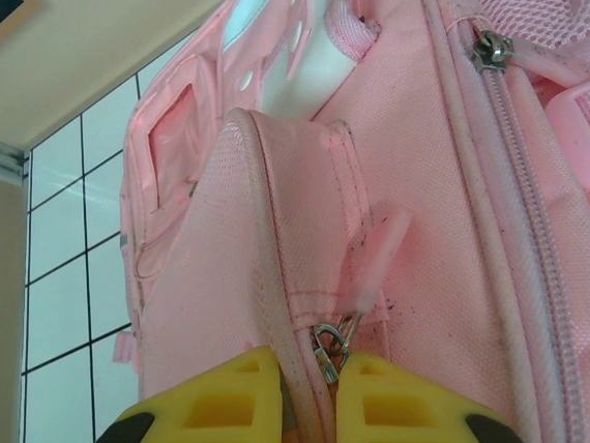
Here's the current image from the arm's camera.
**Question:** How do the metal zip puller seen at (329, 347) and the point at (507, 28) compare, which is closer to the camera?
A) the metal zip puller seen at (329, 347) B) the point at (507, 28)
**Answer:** A)

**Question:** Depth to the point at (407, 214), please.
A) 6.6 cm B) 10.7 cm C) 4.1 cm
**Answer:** B)

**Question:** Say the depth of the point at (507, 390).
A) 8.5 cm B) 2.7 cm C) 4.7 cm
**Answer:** A)

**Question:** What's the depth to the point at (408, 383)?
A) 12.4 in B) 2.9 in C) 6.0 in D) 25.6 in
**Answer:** B)

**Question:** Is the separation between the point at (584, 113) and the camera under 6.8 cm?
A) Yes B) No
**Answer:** B)

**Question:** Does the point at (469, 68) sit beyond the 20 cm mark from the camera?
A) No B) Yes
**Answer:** A)

